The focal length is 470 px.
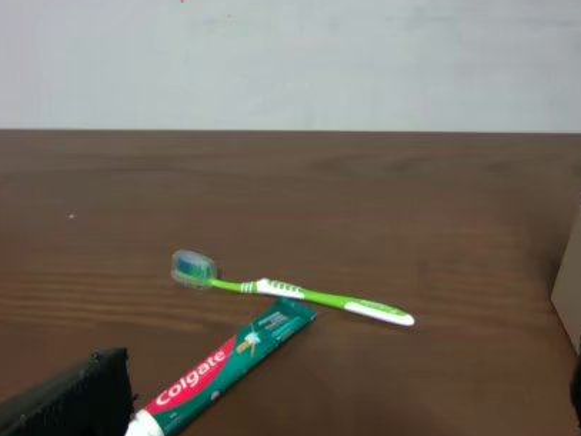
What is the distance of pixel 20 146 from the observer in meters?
0.63

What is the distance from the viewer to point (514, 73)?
53.7 cm

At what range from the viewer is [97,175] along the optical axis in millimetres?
548

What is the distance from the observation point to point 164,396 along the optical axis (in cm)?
26.8

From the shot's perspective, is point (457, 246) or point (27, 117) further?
point (27, 117)

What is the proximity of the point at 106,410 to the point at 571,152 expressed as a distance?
58.6cm

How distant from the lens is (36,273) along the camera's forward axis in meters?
0.41

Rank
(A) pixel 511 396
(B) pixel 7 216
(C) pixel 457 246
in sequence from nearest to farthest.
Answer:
(A) pixel 511 396 < (C) pixel 457 246 < (B) pixel 7 216

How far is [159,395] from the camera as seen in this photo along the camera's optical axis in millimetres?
269

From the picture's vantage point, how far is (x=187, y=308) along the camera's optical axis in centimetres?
35.9

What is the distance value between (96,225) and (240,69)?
0.26 meters

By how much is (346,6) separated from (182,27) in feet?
0.66

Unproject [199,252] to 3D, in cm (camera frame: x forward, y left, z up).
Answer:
(41.4, 7.7, -2.9)

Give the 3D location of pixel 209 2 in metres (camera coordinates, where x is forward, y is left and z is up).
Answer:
(0.547, 0.094, 0.253)

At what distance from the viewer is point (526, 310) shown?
0.33 m

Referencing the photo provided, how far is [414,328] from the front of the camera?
32.2cm

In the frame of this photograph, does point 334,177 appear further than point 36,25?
No

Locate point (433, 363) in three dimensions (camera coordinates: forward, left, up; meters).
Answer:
(0.295, -0.093, -0.095)

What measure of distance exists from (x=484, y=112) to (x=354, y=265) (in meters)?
0.32

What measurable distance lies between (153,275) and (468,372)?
25.3 centimetres

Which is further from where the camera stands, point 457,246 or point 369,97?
point 369,97

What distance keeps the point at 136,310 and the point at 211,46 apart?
13.92 inches

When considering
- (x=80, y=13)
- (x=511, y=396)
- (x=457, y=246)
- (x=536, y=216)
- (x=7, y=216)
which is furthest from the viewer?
(x=80, y=13)
